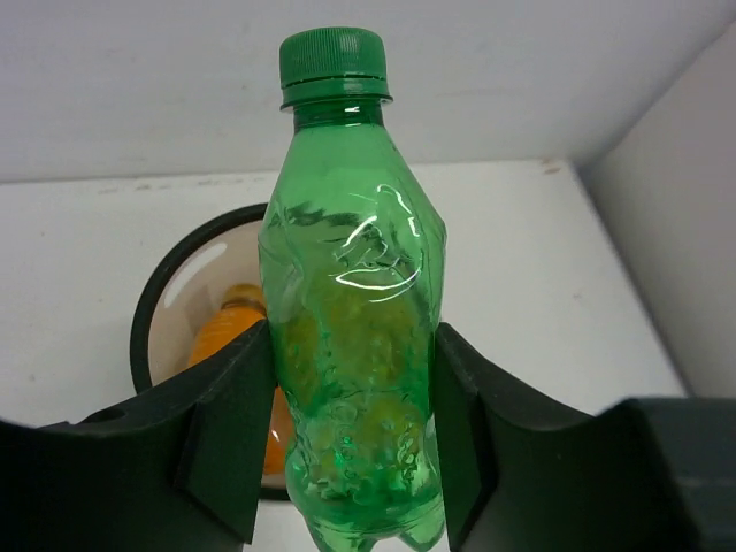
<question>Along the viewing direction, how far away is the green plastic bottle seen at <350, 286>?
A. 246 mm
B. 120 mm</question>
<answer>B</answer>
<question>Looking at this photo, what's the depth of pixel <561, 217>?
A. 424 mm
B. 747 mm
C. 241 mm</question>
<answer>B</answer>
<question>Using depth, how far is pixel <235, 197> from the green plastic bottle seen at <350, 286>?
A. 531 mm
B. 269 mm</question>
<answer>A</answer>
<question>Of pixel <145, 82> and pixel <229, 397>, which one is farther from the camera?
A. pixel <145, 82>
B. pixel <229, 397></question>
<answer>A</answer>
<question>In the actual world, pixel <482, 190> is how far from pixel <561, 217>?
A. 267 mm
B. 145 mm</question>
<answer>B</answer>
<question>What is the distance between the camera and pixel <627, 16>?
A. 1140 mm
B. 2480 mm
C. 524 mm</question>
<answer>C</answer>
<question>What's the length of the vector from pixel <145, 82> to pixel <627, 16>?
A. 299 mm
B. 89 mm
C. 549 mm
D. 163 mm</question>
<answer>C</answer>
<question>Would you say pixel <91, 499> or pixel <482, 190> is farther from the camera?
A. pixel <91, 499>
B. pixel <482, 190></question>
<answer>B</answer>
